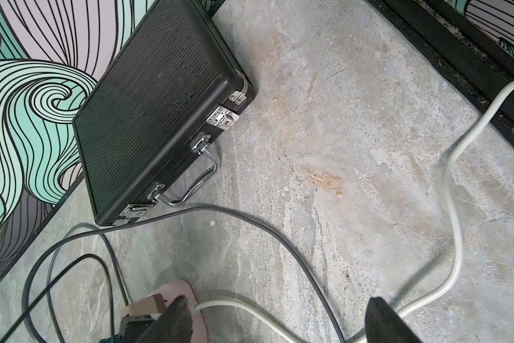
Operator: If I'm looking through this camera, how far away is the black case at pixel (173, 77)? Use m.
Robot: 0.36 m.
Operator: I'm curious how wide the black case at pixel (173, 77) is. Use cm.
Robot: 30 cm.
